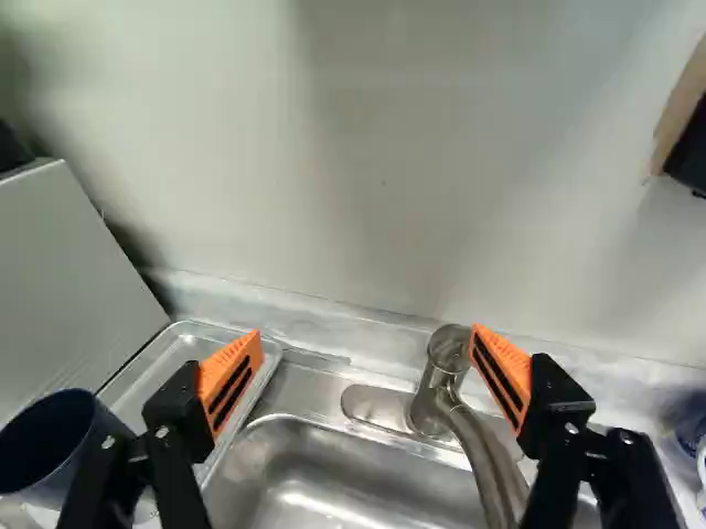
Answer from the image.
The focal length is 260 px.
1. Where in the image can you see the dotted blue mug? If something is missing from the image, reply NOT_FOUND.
NOT_FOUND
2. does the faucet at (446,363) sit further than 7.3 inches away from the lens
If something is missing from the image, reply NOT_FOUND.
Yes.
